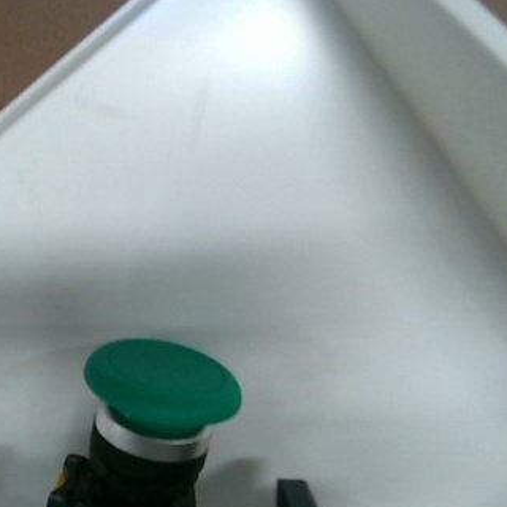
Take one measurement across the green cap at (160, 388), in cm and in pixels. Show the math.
Actual size ~ 4.2 cm
Edge pixels: (92, 388), (240, 388)
Size in the image = 240 - 92 = 148 px
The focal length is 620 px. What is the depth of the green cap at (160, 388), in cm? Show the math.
Depth = focal length * actual size / size in the image = 620 * 4.2 / 148 = 17.6 cm
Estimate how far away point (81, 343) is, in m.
0.22
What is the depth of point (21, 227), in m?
0.21
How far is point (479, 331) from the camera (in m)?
0.20
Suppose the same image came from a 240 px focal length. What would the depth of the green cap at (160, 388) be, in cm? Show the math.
Depth = focal length * actual size / size in the image = 240 * 4.2 / 148 = 6.8 cm
